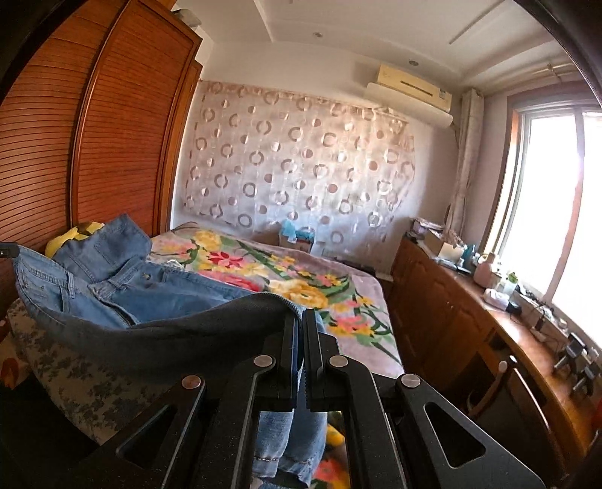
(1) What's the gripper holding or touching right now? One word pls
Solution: Jeans
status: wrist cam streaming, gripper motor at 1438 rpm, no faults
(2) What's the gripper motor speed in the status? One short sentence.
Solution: The gripper motor is at 1438 rpm.
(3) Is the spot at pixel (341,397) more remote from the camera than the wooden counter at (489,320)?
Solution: No
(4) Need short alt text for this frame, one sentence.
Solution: A robot gripper with blue denim at its jaws in a bedroom with a flowered bed cover and a wooden desk by the window.
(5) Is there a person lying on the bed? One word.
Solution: No
